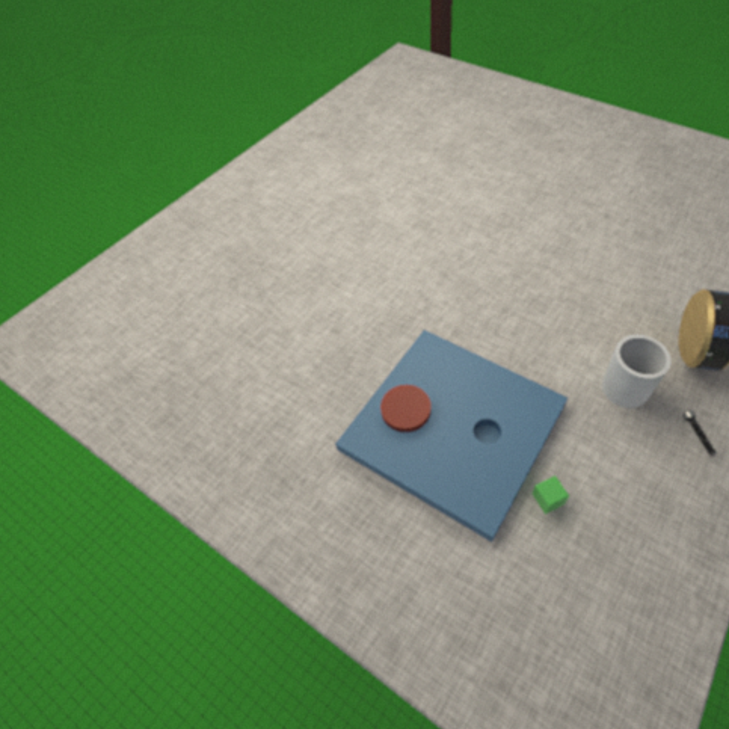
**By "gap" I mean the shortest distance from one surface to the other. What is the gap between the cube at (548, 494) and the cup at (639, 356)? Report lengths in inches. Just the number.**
4.7

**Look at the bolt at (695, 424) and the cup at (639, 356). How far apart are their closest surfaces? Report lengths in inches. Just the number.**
1.4

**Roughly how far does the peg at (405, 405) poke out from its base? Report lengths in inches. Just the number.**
0.4

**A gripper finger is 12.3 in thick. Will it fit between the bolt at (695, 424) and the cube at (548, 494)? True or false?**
false

